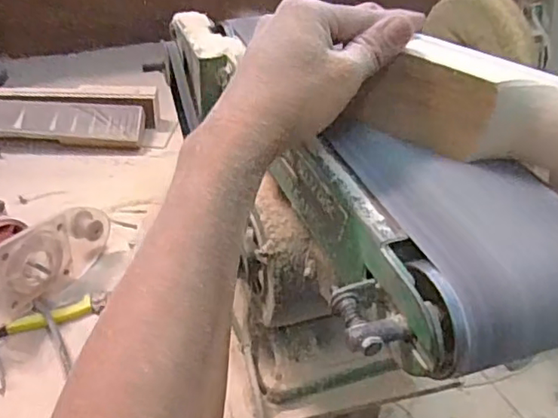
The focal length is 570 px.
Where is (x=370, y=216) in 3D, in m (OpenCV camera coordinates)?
(0.051, 0.004, 0.322)

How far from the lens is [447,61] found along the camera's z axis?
350mm

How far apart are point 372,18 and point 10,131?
646mm

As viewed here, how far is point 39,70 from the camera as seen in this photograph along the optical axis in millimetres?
1069

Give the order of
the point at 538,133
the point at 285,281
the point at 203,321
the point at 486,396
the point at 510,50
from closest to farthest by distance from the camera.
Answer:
the point at 203,321 < the point at 538,133 < the point at 285,281 < the point at 510,50 < the point at 486,396

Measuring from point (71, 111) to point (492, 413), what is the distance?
43.60 inches

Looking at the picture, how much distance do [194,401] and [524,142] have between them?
23.5 cm

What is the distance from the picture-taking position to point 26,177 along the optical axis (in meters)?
0.792

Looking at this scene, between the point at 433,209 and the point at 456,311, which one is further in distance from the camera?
the point at 433,209

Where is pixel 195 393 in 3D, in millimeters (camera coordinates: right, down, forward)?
(-39, 85, 259)

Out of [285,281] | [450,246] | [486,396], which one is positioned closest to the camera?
[450,246]

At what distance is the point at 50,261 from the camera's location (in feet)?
1.967

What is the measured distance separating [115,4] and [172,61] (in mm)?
648

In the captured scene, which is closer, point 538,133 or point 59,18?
point 538,133

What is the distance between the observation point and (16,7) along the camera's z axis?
99.8 cm

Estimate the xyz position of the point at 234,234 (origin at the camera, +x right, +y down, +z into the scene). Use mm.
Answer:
(-23, 14, 296)

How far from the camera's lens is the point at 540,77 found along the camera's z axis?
1.106ft

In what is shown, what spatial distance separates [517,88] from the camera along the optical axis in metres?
0.332

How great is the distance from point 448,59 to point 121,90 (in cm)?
63.8

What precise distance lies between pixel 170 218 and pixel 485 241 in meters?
0.164

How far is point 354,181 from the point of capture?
348 millimetres

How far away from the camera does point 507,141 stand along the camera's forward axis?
0.344 metres

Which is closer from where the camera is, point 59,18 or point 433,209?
point 433,209
